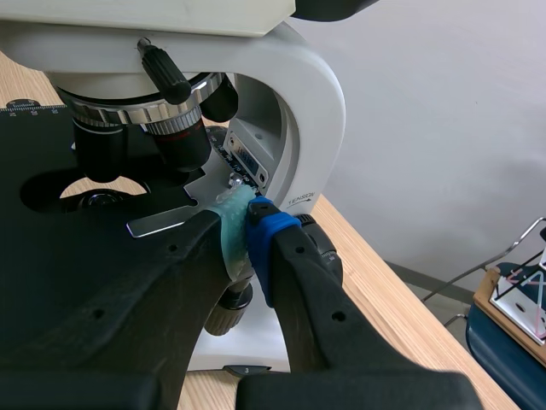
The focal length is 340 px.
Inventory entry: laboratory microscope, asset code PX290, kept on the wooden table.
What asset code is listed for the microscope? The microscope's asset code is PX290.
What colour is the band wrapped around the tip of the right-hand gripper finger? The band on the right-hand finger is bright blue.
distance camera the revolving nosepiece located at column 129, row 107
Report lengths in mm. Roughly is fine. I'd estimate 116 millimeters.
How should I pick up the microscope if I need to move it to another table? Hold it firmly by the arm with one hand, support the base with the other, and keep it upright.
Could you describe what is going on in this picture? A gripper with two dark fingers is reaching towards the stage of a microscope standing on a light wooden table. The microscope's objectives hang above its dark stage. A plain pale wall is behind it, and part of a chair shows at the right edge.
